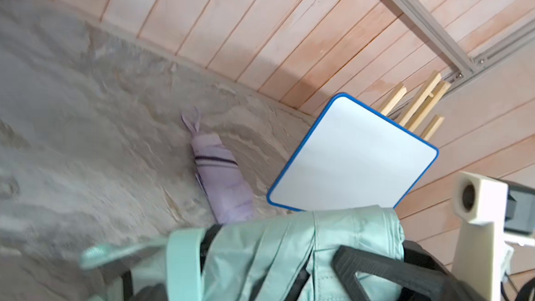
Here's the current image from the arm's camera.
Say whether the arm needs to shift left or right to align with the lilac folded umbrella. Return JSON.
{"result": "left"}

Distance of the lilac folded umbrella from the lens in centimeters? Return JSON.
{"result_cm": 51}

